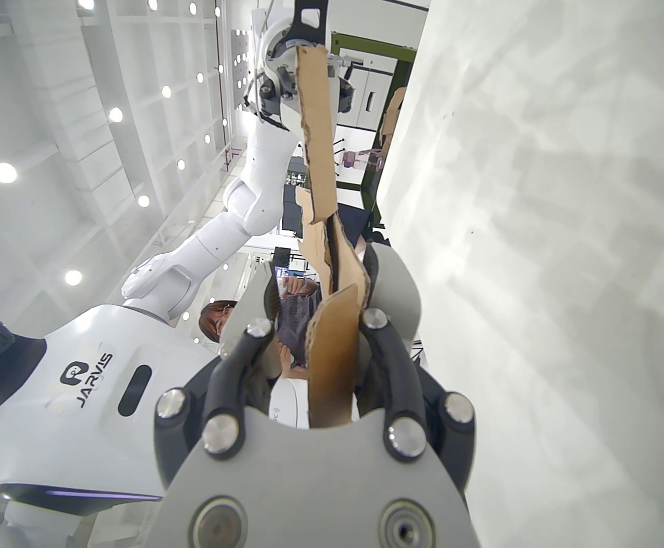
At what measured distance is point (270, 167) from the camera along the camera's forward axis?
1.402 feet

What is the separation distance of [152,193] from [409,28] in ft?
17.797

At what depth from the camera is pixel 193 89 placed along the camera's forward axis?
5.299 m

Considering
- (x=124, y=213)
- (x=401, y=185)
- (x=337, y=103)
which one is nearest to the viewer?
(x=337, y=103)

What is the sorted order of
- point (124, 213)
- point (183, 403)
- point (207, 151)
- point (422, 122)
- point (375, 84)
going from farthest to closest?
point (207, 151), point (124, 213), point (375, 84), point (422, 122), point (183, 403)

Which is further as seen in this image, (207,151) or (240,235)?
(207,151)

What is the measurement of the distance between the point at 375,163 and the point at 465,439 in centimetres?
106.5

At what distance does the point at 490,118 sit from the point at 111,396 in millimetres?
567

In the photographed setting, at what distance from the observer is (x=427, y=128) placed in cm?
38.6

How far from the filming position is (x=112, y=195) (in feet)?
13.634

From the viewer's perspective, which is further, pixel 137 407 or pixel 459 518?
pixel 137 407

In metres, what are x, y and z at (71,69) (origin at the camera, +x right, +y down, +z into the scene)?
(-3.698, -2.870, 3.146)

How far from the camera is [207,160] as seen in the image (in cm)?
633.8

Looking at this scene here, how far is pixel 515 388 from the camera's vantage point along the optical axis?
19.4 centimetres

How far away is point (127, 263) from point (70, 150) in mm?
2054

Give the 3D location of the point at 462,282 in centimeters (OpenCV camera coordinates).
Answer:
(15.8, 1.9, 27.8)

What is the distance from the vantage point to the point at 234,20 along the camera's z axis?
5.274 m

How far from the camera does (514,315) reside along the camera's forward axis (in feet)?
0.662

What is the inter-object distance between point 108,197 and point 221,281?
2.780 m

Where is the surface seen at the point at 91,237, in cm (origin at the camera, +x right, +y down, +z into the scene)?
(-388.4, -46.5, 389.7)

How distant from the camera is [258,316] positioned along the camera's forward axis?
3.64 inches

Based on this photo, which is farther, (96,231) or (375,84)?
(96,231)

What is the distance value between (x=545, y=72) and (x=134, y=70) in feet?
19.415
